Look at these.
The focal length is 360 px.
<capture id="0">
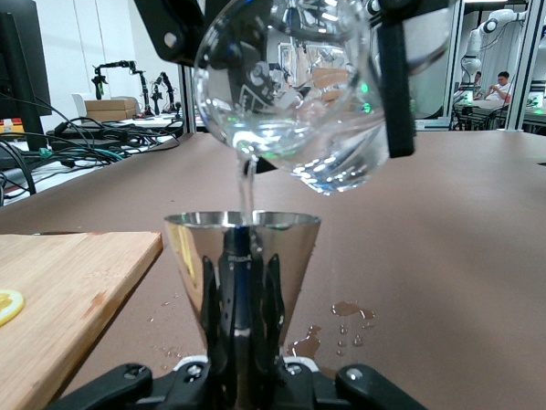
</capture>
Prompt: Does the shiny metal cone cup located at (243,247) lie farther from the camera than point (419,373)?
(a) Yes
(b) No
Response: b

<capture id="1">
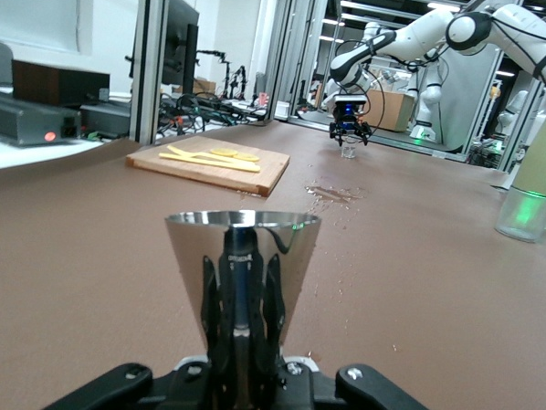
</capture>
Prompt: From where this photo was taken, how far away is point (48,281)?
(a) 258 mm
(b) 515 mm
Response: a

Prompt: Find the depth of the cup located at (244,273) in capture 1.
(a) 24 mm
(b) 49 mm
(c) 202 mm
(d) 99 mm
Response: d

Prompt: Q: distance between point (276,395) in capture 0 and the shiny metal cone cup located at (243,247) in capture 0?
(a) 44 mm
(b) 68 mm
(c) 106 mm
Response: a

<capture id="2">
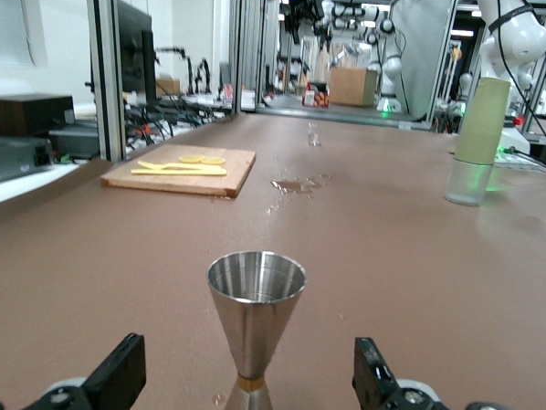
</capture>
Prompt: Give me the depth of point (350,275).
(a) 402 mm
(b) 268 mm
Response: a

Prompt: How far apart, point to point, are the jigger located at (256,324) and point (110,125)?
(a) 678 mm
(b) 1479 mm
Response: a

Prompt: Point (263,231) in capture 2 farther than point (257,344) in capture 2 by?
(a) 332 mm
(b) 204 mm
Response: a

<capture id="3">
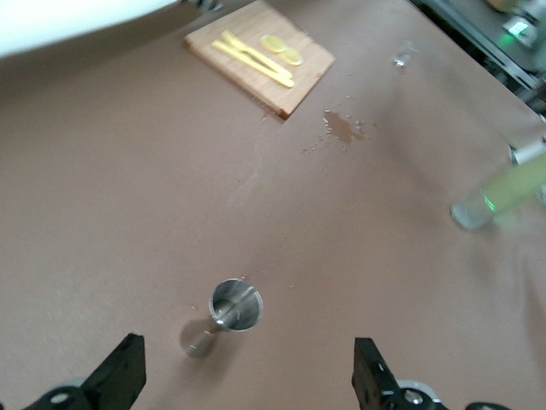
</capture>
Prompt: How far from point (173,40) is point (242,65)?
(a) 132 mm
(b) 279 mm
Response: a

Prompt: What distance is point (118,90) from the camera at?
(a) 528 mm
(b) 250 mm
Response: a

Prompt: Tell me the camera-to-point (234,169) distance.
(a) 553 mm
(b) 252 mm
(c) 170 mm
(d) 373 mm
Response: a

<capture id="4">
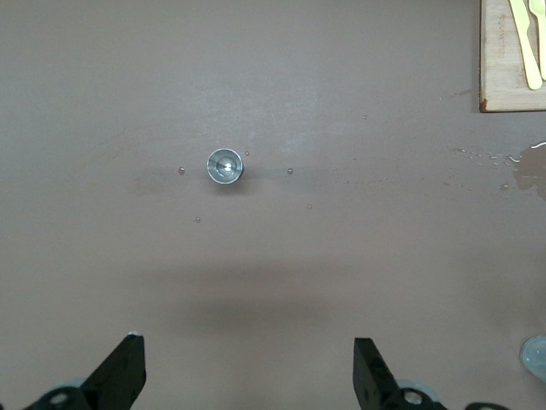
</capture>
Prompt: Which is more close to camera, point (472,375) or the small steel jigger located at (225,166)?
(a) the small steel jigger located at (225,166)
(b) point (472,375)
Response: a

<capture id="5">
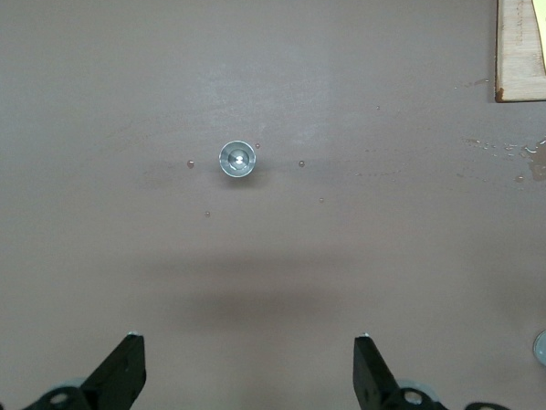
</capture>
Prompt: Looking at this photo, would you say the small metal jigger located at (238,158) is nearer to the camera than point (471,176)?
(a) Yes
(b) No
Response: a

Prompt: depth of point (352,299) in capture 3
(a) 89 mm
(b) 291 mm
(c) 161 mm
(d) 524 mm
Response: d

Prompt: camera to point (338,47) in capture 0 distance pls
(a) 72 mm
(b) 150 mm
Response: b

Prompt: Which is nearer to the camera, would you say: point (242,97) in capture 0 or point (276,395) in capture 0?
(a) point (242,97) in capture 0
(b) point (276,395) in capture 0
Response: b

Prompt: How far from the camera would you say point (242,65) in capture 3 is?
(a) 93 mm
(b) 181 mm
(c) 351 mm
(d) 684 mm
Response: d

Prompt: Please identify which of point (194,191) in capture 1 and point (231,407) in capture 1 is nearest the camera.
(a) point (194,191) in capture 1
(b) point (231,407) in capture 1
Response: b

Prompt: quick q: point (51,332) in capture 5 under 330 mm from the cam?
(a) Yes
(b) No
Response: b

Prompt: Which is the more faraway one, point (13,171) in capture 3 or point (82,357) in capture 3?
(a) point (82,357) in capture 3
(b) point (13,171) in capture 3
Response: b

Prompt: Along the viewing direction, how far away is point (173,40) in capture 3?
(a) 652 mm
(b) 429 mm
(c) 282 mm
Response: a

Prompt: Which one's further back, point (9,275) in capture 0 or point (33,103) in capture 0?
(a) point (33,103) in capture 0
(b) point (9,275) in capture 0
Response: a

